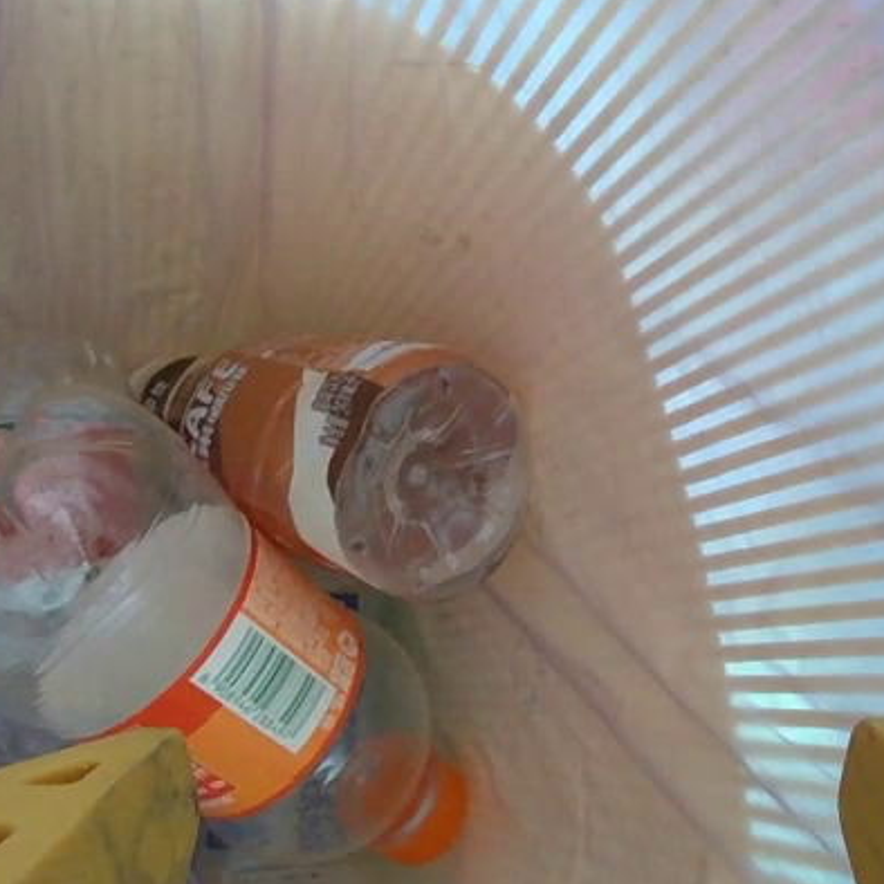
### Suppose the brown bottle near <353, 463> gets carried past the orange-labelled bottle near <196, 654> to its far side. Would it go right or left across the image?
left

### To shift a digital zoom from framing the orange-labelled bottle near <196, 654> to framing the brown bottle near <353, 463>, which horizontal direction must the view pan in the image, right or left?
right

